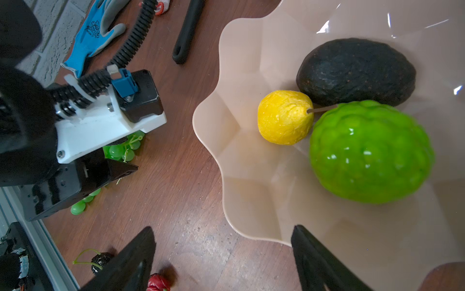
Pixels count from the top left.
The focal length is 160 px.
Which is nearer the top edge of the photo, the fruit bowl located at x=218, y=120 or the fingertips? The fruit bowl located at x=218, y=120 is closer to the top edge than the fingertips.
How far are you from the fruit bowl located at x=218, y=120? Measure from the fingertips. Looks like 10.8 cm.
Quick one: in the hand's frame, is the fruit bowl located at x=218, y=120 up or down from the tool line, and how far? Move the gripper 2.8 cm up.
